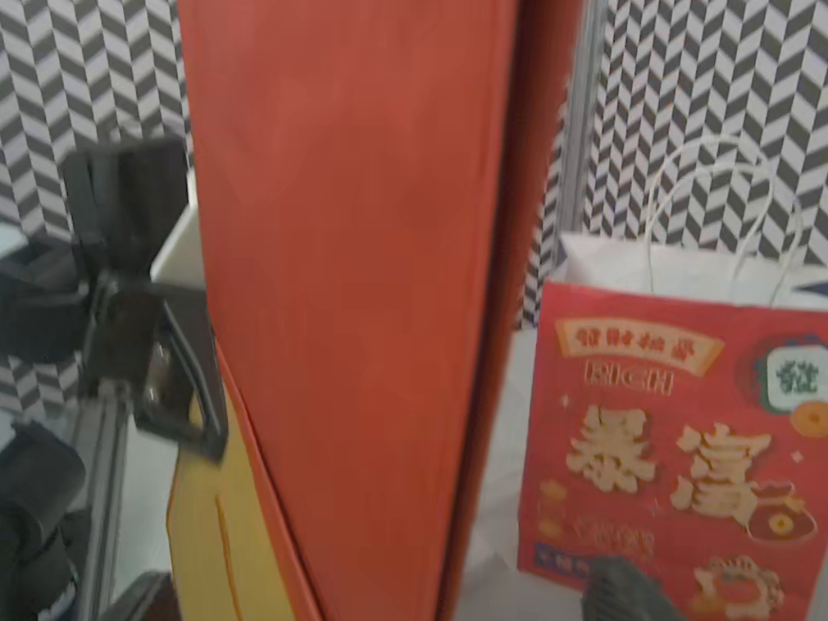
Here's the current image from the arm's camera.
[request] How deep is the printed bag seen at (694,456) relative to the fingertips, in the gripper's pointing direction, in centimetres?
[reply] ~23.4 cm.
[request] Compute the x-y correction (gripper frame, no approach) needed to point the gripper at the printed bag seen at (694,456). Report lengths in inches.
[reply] 9.5 in to the right, then 7.7 in down.
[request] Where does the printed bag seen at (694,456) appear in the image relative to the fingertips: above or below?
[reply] Above.
